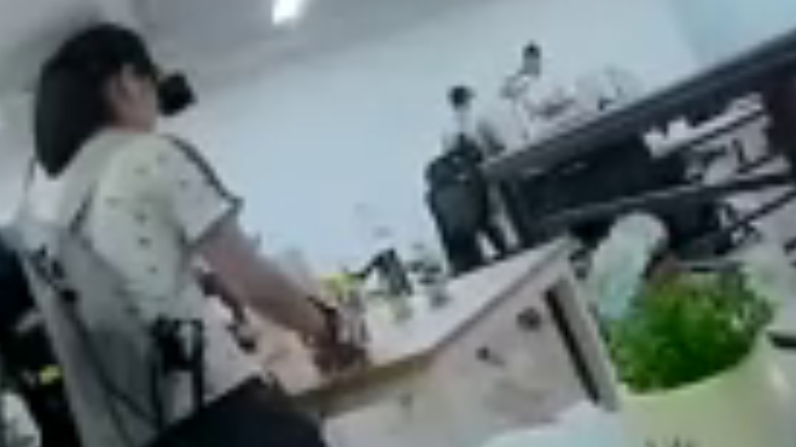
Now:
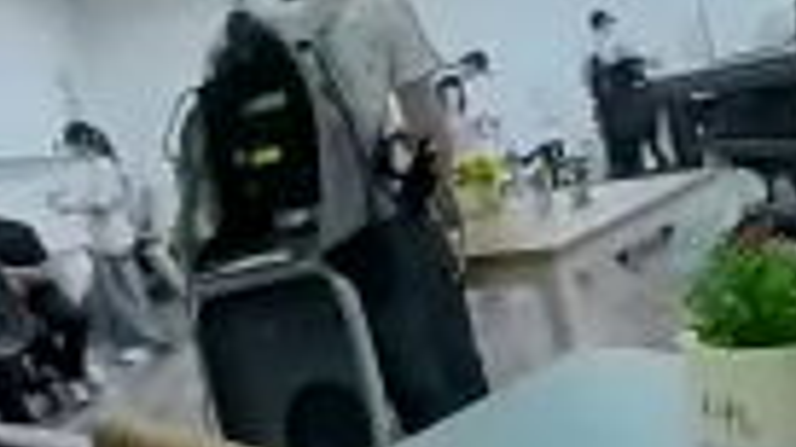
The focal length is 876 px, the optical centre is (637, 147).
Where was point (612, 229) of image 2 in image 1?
[476, 321]
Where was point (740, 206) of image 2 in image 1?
[645, 250]
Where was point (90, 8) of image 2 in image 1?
out of view
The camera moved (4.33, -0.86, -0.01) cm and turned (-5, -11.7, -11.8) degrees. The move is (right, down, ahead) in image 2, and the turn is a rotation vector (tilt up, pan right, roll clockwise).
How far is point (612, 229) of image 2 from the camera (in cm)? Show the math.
Match in image 1: (476, 321)
Lens distortion: small
Corrected for the turn = (476, 321) rotated by (5, 11.7, 11.8) degrees = (633, 223)
Disparity in x = 633 − 612 = 21 px
Pixels from centre = 633 − 637 = -4 px
Depth = (focal length × move right − pixels from centre × move ahead) / disparity = (876 × 4.33 − (-4) × (-0.01)) / 21 = (3793.08 − 0.04) / 21 = 3793.04 / 21 = 180.6 cm
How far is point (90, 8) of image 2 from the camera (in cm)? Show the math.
Match in image 1: out of view, so can't triangulate
Depth by eye ≈ 526.9 cm
